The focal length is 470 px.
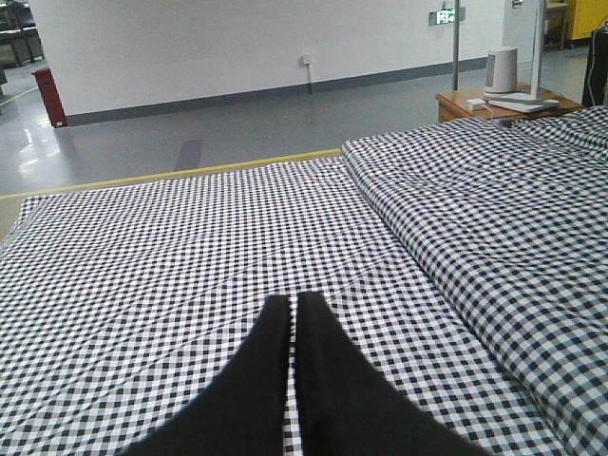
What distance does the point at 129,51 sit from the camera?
445.1 cm

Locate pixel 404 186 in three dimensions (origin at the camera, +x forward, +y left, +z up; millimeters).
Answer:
(1135, -267, 53)

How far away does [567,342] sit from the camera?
0.596 metres

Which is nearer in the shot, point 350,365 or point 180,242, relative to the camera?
point 350,365

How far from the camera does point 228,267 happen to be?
1.007m

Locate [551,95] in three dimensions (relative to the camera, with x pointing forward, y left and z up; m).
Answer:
(1.849, -1.004, 0.441)

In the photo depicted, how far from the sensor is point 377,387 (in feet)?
0.251

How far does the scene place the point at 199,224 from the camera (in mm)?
1213

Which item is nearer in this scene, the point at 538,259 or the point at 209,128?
the point at 538,259

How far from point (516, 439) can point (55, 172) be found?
3.626 meters

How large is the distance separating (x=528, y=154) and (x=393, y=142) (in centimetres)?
38.0

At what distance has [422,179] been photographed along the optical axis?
118.5 centimetres

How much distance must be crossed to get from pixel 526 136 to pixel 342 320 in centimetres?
83.1

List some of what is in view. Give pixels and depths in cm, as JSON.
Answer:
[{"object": "quilt", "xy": [475, 237], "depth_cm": 86.1}, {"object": "bed", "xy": [191, 248], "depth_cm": 110.2}]

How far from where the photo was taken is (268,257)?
102.1 cm

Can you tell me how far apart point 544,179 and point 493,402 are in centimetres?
57.4

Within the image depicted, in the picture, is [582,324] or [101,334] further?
[101,334]

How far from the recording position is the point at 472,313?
2.403 ft
